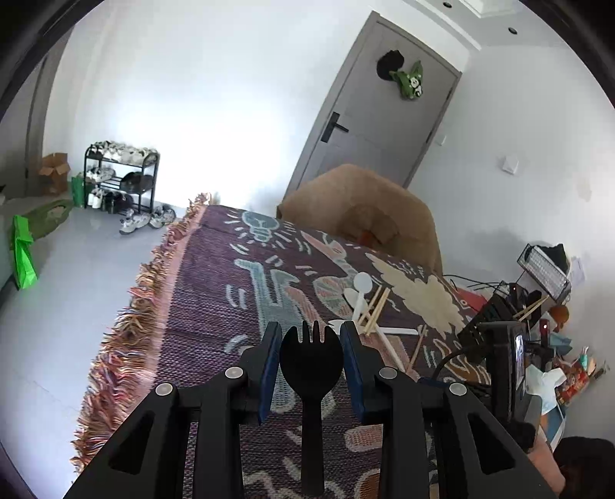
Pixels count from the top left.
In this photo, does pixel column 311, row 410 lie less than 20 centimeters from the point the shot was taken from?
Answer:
Yes.
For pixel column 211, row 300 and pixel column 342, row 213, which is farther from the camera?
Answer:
Pixel column 342, row 213.
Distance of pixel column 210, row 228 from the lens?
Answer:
37.3 centimeters.
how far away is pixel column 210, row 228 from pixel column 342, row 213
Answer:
47.6 centimeters.
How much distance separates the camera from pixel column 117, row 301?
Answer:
86.4 centimeters.
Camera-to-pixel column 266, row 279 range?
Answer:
32.9 centimeters.
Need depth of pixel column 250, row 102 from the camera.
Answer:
125.9 centimeters.
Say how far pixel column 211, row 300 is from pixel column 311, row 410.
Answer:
20.2 centimeters.
